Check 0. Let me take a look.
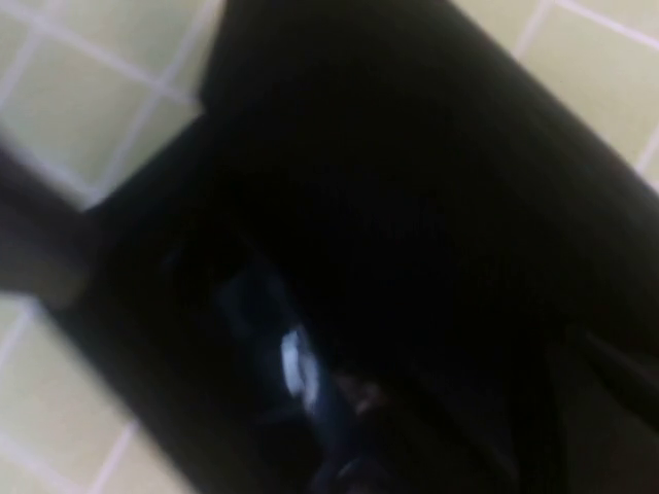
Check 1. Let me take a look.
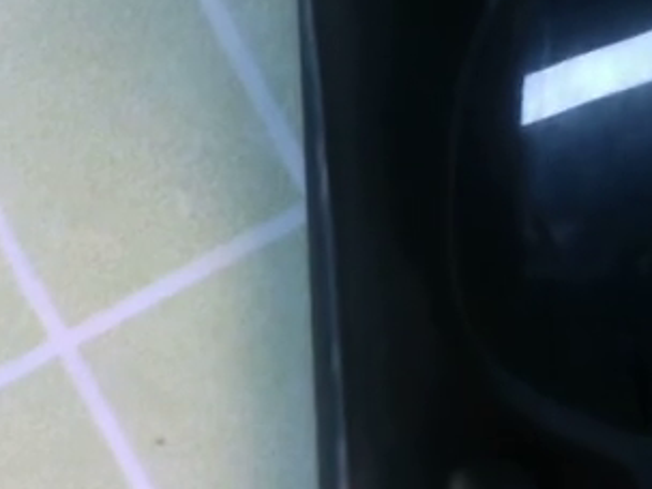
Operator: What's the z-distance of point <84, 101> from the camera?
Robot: 0.18 m
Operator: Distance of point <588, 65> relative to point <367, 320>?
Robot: 0.04 m
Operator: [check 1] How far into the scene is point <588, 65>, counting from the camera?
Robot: 0.17 m
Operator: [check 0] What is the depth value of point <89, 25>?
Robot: 0.22 m
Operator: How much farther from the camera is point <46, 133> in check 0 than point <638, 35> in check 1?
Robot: 0.05 m
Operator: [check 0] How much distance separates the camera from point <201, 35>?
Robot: 0.21 m
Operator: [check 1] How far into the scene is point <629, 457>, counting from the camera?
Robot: 0.17 m
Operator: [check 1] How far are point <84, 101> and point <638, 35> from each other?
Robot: 0.07 m
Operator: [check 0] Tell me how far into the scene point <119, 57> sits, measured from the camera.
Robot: 0.21 m
